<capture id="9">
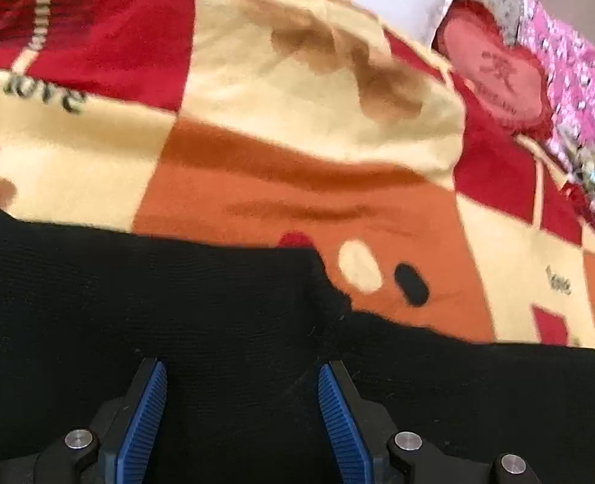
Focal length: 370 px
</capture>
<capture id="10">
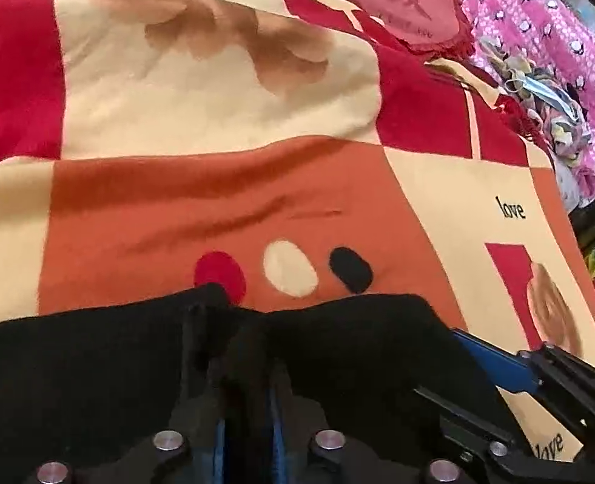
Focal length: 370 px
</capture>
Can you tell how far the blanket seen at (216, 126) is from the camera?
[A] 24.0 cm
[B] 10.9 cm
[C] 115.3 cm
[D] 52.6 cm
A
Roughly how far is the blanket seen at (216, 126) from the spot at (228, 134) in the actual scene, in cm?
1.0 cm
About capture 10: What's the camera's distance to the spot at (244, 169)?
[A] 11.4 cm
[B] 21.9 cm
B
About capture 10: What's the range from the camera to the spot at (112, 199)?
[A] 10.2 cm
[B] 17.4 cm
B
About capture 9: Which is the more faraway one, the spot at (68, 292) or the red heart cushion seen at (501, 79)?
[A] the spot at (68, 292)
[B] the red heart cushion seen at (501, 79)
B
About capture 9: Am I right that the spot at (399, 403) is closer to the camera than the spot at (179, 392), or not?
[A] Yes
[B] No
B
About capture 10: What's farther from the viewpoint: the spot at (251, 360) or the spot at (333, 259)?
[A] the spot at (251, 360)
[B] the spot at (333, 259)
B
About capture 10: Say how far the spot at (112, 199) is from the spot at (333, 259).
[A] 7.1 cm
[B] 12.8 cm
B
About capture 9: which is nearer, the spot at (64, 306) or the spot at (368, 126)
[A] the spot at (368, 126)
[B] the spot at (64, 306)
B
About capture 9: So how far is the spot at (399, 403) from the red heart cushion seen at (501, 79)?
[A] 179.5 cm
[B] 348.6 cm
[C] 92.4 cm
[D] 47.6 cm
C
